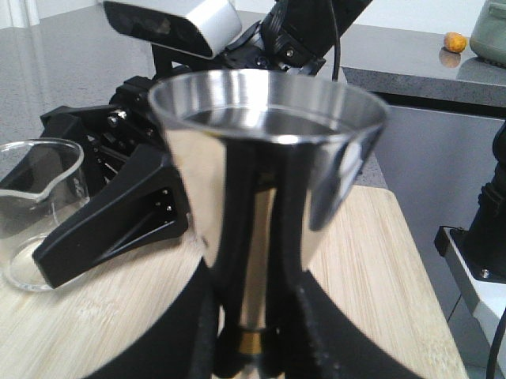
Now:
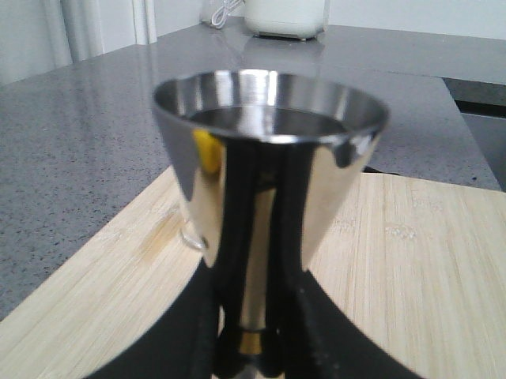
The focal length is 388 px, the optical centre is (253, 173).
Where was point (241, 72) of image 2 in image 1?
moved
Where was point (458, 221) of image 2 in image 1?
[337, 224]
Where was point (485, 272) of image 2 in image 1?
[357, 282]
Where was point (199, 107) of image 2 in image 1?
moved
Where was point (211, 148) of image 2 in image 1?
moved
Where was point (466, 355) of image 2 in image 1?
out of view
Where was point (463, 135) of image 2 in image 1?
hidden
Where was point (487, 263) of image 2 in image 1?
[360, 271]
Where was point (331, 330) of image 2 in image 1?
on the gripper
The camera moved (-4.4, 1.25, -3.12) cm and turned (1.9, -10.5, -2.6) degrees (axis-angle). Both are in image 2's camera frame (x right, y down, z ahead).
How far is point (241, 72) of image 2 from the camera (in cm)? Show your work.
In image 1: it moved, so can't triangulate
Estimated depth ~ 10.3 cm
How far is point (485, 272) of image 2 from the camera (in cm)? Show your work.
In image 1: (357, 282)
Lens distortion: small
Corrected for the turn = (357, 282) rotated by (-1.9, 10.5, 2.6) degrees = (434, 311)
Disparity in x = 434 - 485 = -51 px
Pixels from centre = 434 - 253 = 181 px
Depth = (focal length * move right - pixels from centre * move ahead) / disparity = (388 * (-4.4) - 181 * (-3.12)) / (-51) = (-1707.2 - (-564.72)) / (-51) = -1142.48 / (-51) = 22.4 cm
